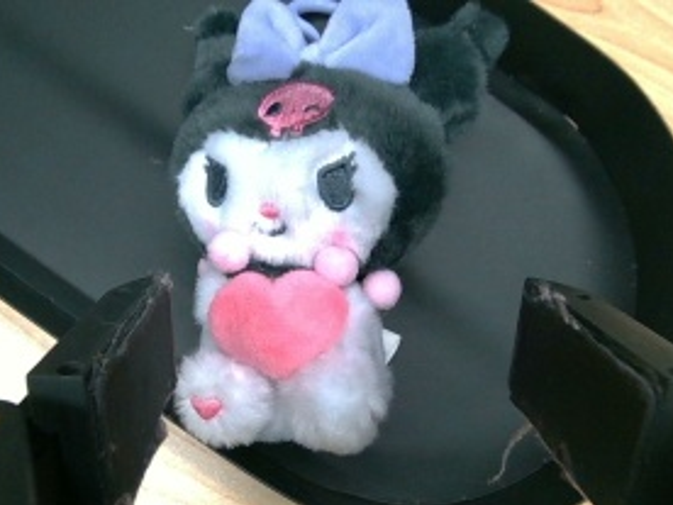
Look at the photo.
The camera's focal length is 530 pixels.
Question: In the actual world, the plush toy at column 327, row 106 is how far from the pink heart at column 276, row 318? Report lengths in centimeters. Digits only.
Answer: 5.2

Question: The pink heart at column 276, row 318: how wide? Report lengths in centimeters. Digits only.
Answer: 3.0

